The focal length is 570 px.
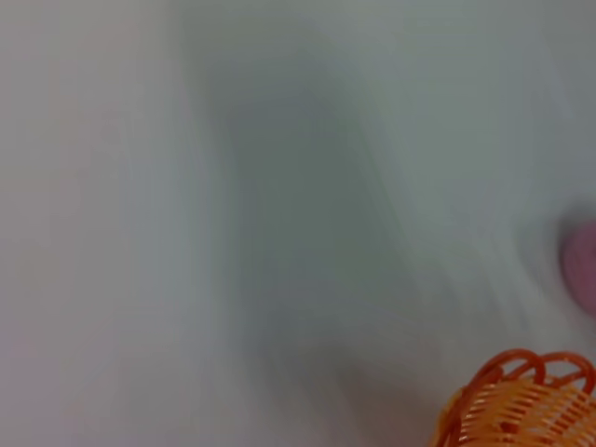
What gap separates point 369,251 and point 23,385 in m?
0.164

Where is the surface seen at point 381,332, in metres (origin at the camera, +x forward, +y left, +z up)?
(0.276, -0.043, -0.052)

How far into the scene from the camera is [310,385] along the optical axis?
0.252 m

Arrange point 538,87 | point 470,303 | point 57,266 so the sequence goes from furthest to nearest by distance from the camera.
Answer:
point 538,87 → point 470,303 → point 57,266

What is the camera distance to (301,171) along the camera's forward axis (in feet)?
0.934

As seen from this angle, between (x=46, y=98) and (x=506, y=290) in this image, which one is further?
(x=506, y=290)

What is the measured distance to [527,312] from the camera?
32.1 centimetres

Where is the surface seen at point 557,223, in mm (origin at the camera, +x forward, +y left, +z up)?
(354, -164, 1)

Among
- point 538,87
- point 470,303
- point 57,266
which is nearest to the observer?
point 57,266

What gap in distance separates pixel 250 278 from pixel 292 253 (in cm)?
2.6

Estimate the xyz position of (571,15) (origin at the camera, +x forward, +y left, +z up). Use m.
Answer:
(0.430, -0.210, 0.159)

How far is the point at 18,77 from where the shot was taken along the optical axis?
241mm

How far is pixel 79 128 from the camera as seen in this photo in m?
0.243

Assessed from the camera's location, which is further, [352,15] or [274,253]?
[352,15]

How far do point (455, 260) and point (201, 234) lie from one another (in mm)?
142

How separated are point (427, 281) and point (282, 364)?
95 mm

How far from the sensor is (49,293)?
218 millimetres

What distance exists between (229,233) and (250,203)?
1.9cm

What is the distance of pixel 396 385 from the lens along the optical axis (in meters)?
0.270

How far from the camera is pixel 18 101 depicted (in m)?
0.237

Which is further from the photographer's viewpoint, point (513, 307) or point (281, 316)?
point (513, 307)

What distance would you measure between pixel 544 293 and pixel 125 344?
0.237 meters

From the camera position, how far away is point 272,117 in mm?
288
